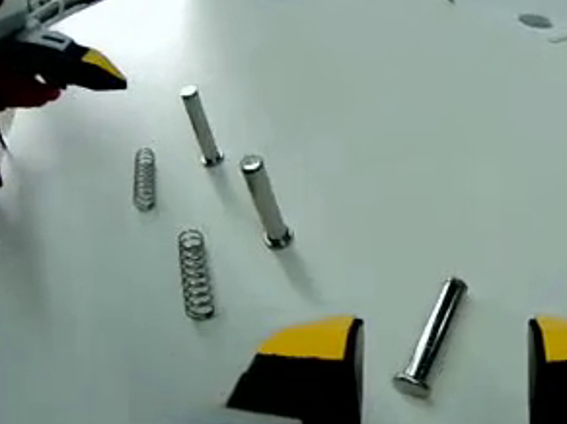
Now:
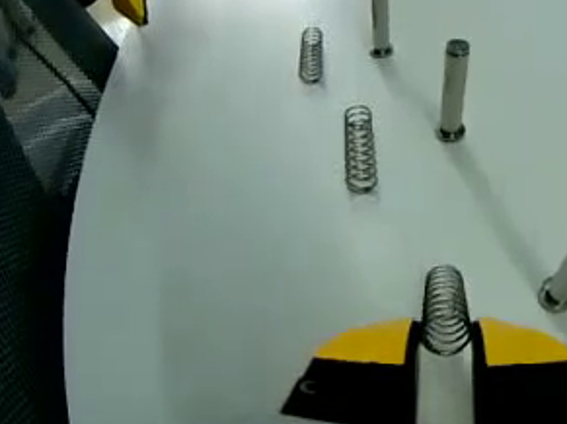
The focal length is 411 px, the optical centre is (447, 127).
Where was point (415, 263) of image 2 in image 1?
hidden
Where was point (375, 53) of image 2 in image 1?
[207, 162]
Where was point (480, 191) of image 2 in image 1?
[312, 297]
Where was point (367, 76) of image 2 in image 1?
[201, 190]
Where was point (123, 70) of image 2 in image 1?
[2, 214]
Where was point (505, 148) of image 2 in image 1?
[334, 244]
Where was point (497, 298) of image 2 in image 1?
hidden
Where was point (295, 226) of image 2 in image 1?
[156, 360]
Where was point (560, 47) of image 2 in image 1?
[390, 112]
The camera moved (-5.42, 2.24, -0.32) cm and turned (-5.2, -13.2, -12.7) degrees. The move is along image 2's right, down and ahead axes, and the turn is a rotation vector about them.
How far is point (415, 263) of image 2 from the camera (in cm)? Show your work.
Same point in image 1: hidden, so can't triangulate
Estimated depth ≈ 17.4 cm
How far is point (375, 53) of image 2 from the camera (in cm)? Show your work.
Same point in image 1: (207, 162)
Lens distortion: too large to triangulate
Estimated depth ≈ 28.8 cm
